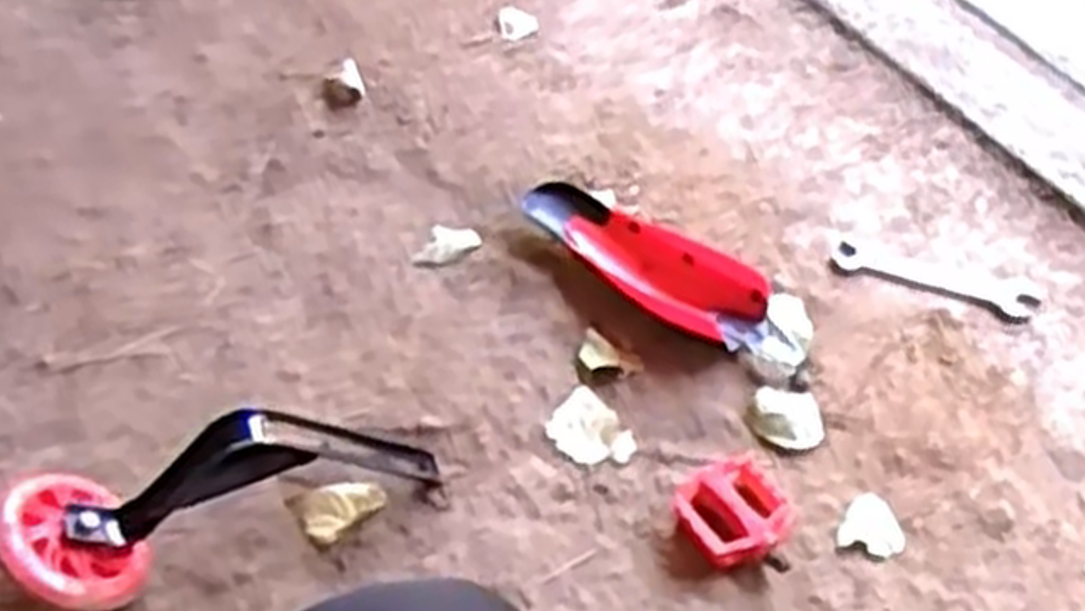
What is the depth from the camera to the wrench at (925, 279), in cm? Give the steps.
Opposite edges: (830, 248), (1039, 309)
Real size across the view: about 19.4 cm
Size in the image = sqrt((1039 - 830)^2 + (309 - 248)^2) = 218 px
Focal length: about 1360 px
Distance from the camera = focal length * real size / size in the image = 1360 * 19.4 / 218 = 121.0 cm
